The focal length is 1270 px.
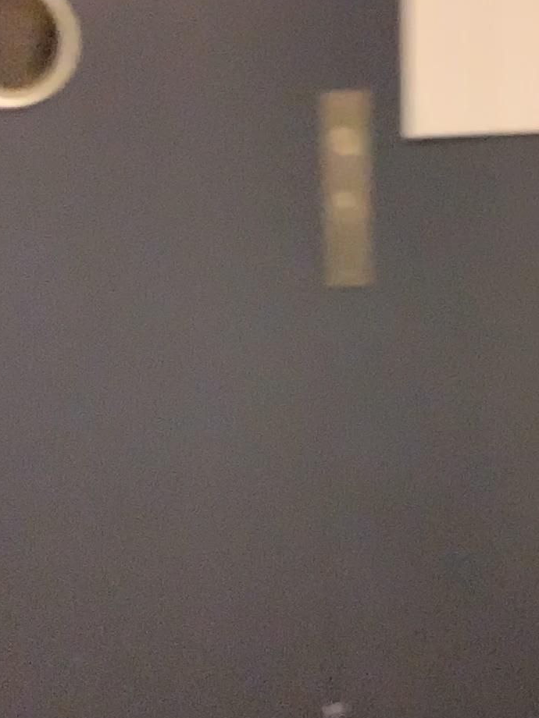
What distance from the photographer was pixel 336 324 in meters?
1.95

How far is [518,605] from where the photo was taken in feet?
6.97

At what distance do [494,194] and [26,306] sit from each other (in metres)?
0.74

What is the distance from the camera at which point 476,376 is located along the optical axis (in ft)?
6.55

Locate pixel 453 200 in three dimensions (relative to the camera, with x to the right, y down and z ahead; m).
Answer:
(0.29, -0.25, 1.95)

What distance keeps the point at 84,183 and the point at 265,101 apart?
0.97 ft

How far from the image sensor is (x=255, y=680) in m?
2.12

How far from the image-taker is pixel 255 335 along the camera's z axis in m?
1.95

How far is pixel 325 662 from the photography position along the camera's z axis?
212 centimetres

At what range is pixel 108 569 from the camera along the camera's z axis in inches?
80.3

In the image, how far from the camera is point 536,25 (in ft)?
6.12

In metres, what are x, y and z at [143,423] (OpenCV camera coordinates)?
(-0.20, 0.10, 1.97)

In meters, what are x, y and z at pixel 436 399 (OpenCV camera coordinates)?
(0.26, 0.06, 2.00)

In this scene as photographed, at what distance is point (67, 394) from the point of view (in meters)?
1.95
